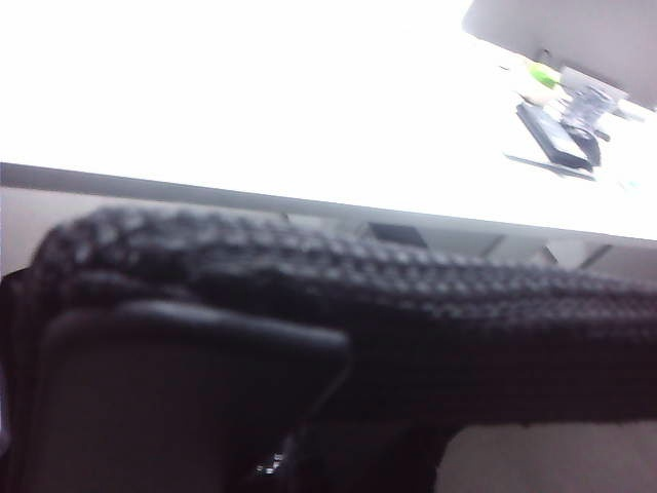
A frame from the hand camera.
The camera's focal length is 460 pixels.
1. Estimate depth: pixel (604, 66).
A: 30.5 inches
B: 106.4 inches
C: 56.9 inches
C
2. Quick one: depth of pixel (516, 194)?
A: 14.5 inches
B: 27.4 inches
B
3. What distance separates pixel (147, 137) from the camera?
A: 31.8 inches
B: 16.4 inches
B
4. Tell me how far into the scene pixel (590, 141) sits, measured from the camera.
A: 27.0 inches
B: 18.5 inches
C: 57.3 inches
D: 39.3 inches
D
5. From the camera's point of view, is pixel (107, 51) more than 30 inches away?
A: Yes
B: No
B
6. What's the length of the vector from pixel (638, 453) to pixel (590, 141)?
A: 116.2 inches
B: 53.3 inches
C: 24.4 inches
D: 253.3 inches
B
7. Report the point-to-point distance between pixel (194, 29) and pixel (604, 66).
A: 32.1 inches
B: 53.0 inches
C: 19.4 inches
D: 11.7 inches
B
